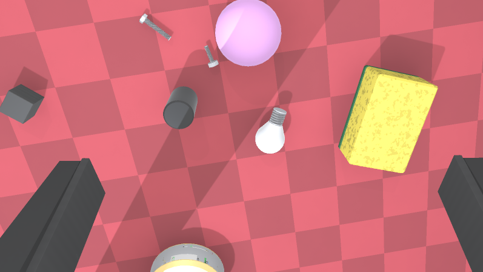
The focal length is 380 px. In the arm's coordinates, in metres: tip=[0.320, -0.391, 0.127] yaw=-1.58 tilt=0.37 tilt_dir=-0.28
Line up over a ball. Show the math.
Ball: at (248, 32)
Spot straight below the gripper: (240, 47)
Gap right in the image ≈ 0.007 m
Gap up in the image ≈ 0.013 m
Image right, in the arm's axes = (cos(yaw), sin(yaw)) = (cos(-1.58), sin(-1.58)) = (-0.009, -1.000)
Image up, in the arm's axes = (-sin(yaw), cos(yaw)) = (1.000, -0.009)
Move = gap right · image right + gap up · image up = 0.007 · (-0.009, -1.000) + 0.013 · (1.000, -0.009) = (0.013, -0.007) m
New position = tip + move = (0.320, -0.391) + (0.013, -0.007) = (0.333, -0.398) m
Distance to move = √(0.013² + (-0.007)²) = 0.015 m
Already lined up (within 0.02 m)? 0.015 < 0.02, so yes
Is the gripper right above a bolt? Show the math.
Bolt: at (210, 57)
Spot straight below the gripper: (240, 47)
Gap right in the image ≈ -0.027 m
Gap up in the image ≈ -0.015 m
Image right, in the arm's axes = (cos(yaw), sin(yaw)) = (cos(-1.58), sin(-1.58)) = (-0.009, -1.000)
Image up, in the arm's axes = (-sin(yaw), cos(yaw)) = (1.000, -0.009)
Move = gap right · image right + gap up · image up = -0.027 · (-0.009, -1.000) + (-0.015) · (1.000, -0.009) = (-0.015, 0.027) m
New position = tip + move = (0.320, -0.391) + (-0.015, 0.027) = (0.305, -0.364) m
Distance to move = √((-0.015)² + 0.027²) = 0.031 m
Lined up (within 0.02 m)? 0.031 ≥ 0.02, so no
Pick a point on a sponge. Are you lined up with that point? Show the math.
Sponge: at (386, 119)
Spot straight below the gripper: (240, 47)
Gap right in the image ≈ 0.134 m
Gap up in the image ≈ -0.073 m
Image right, in the arm's axes = (cos(yaw), sin(yaw)) = (cos(-1.58), sin(-1.58)) = (-0.009, -1.000)
Image up, in the arm's axes = (-sin(yaw), cos(yaw)) = (1.000, -0.009)
Move = gap right · image right + gap up · image up = 0.134 · (-0.009, -1.000) + (-0.073) · (1.000, -0.009) = (-0.074, -0.133) m
New position = tip + move = (0.320, -0.391) + (-0.074, -0.133) = (0.246, -0.524) m
Distance to move = √((-0.074)² + (-0.133)²) = 0.152 m
Lined up (within 0.02 m)? 0.152 ≥ 0.02, so no
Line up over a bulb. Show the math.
Bulb: at (271, 133)
Spot straight below the gripper: (240, 47)
Gap right in the image ≈ 0.028 m
Gap up in the image ≈ -0.087 m
Image right, in the arm's axes = (cos(yaw), sin(yaw)) = (cos(-1.58), sin(-1.58)) = (-0.009, -1.000)
Image up, in the arm's axes = (-sin(yaw), cos(yaw)) = (1.000, -0.009)
Move = gap right · image right + gap up · image up = 0.028 · (-0.009, -1.000) + (-0.087) · (1.000, -0.009) = (-0.087, -0.027) m
New position = tip + move = (0.320, -0.391) + (-0.087, -0.027) = (0.233, -0.418) m
Distance to move = √((-0.087)² + (-0.027)²) = 0.091 m
Already lined up (within 0.02 m)? 0.091 ≥ 0.02, so no
